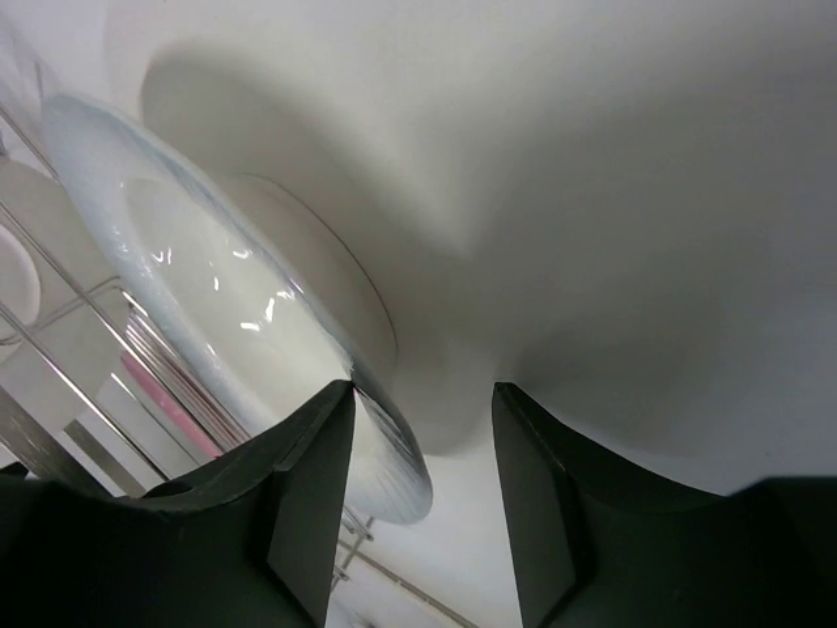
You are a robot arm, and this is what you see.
### Starting from the centre of the picture, which direction leads away from the gripped white plate seen at [213, 280], right or left?
right

### Where, right or left, would the gripped white plate seen at [213, 280] be in a top-bottom flipped copy of the picture?
left

